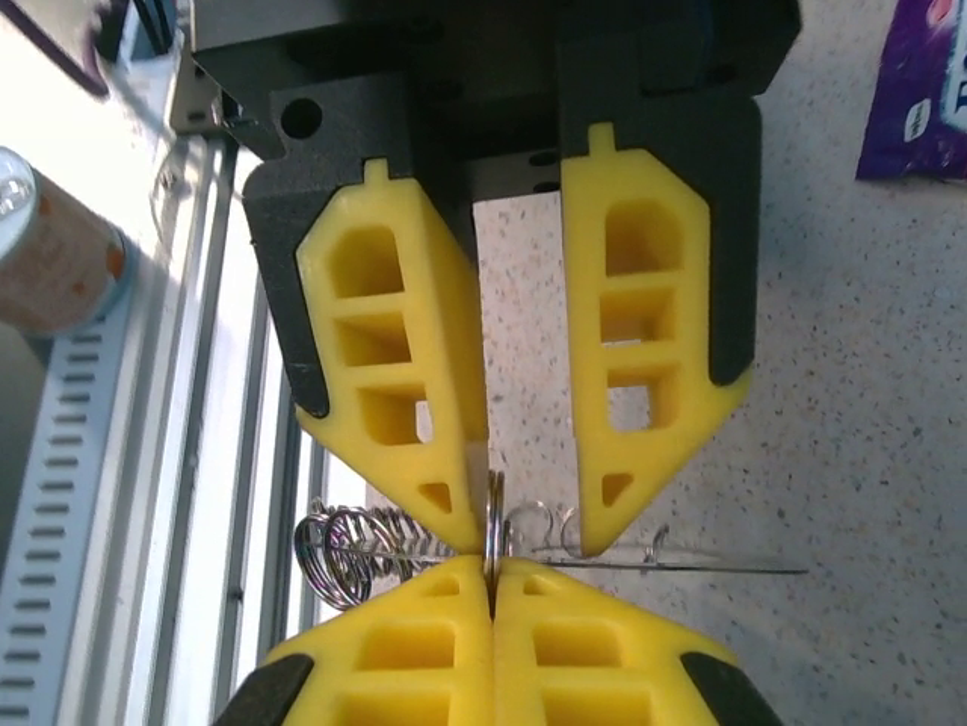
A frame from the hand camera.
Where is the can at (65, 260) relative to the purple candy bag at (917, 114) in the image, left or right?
left
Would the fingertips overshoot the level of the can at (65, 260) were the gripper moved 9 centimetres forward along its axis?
no
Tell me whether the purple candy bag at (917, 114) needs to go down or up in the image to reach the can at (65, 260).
down
